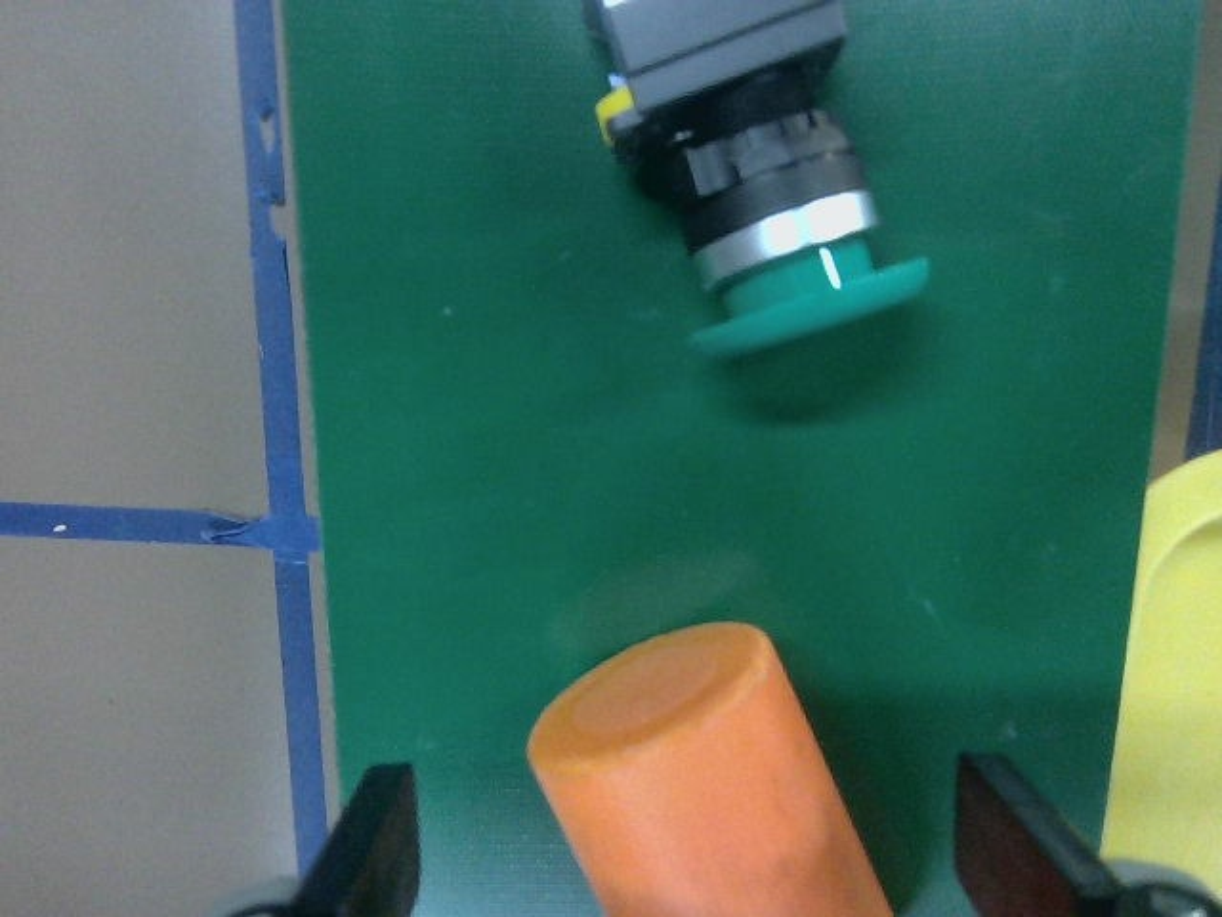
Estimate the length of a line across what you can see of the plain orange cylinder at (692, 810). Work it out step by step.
True size: about 4.3 cm
Edges: (579, 860), (822, 754)
Apparent size = sqrt((822 - 579)^2 + (860 - 754)^2) = 265 px
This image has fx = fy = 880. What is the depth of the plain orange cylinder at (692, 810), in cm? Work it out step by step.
Distance from the camera = focal length * true size / apparent size = 880 * 4.3 / 265 = 14.3 cm
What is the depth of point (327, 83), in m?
0.151
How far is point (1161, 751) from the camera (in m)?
0.231
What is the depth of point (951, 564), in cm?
15.9
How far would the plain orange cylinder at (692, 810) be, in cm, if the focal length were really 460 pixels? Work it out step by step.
Distance from the camera = focal length * true size / apparent size = 460 * 4.3 / 265 = 7.5 cm
